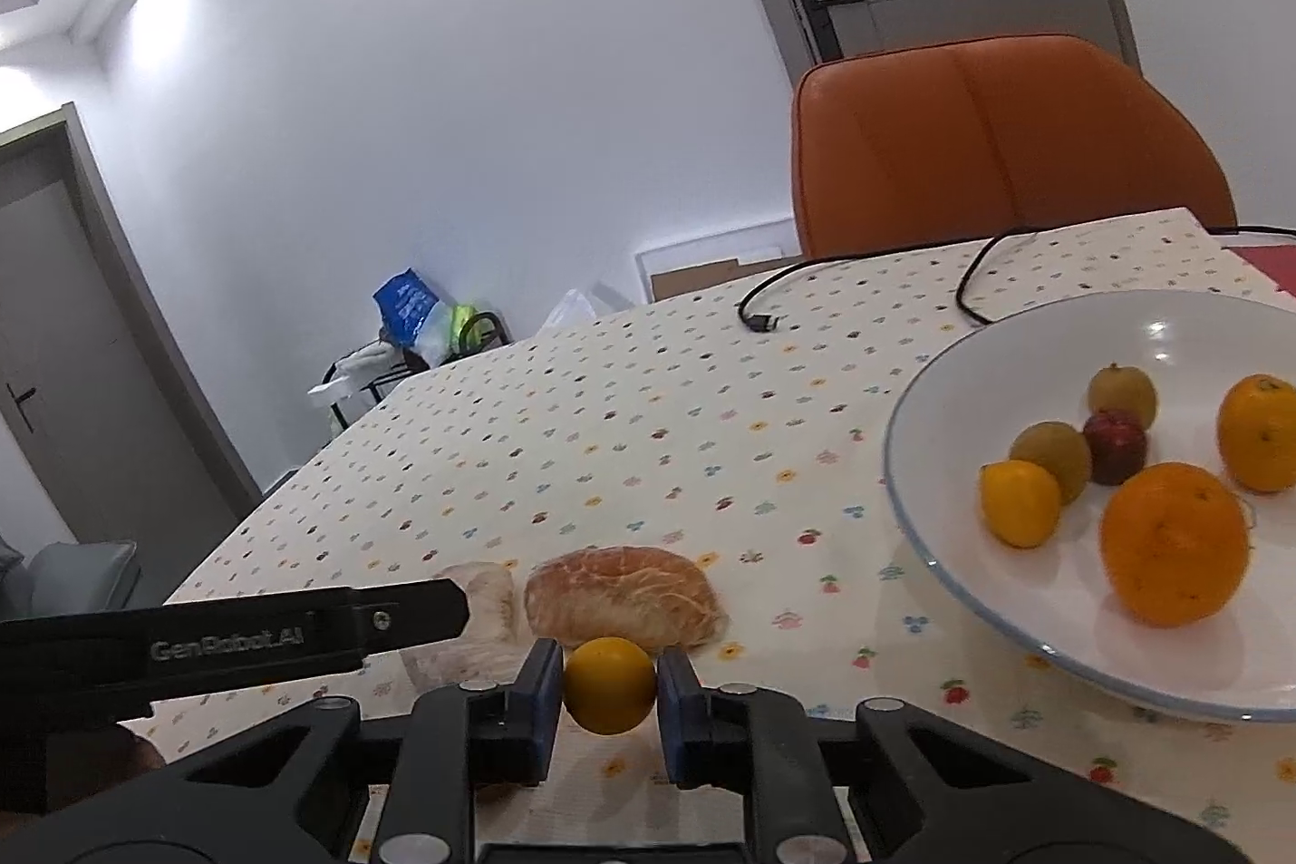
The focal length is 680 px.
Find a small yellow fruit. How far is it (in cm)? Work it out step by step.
Pixel: (607, 675)
Opposite edges: (609, 636), (609, 734)
Span in pixels = 734 - 636 = 98 px
True span ≈ 1.9 cm
Depth = focal length · true span / span in pixels = 680 · 1.9 / 98 = 13.2 cm
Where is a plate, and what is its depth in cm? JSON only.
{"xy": [1066, 348], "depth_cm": 21.2}
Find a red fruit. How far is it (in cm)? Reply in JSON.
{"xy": [1117, 439], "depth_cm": 16.9}
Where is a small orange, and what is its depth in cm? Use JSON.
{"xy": [1172, 529], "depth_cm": 11.6}
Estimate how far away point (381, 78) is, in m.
1.61
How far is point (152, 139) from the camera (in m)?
1.93
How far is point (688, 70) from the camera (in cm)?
140.0
